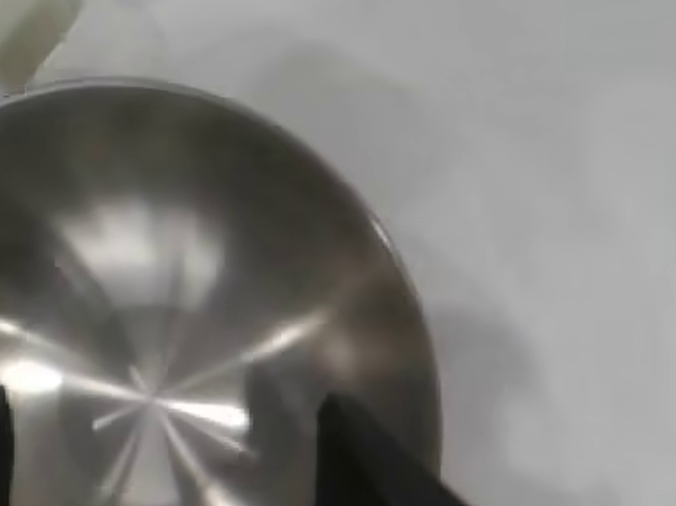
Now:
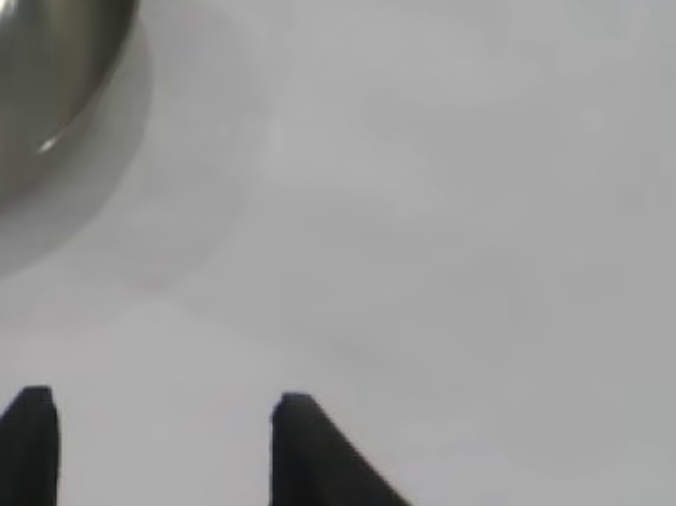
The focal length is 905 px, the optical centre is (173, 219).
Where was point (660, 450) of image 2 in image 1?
out of view
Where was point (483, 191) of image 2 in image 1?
out of view
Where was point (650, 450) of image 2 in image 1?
out of view
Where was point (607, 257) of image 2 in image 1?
out of view
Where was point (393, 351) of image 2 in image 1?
out of view
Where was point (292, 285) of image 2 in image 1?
out of view
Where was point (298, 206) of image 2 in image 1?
out of view
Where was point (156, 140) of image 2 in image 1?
out of view
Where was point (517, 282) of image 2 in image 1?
out of view
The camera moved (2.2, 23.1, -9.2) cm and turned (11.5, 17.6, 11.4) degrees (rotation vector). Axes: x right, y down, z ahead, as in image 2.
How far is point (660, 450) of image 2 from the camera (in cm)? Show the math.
Match in image 1: out of view, so can't triangulate
Depth ≈ 34.3 cm
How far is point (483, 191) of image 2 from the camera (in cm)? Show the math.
Match in image 1: out of view, so can't triangulate
Depth ≈ 39.1 cm
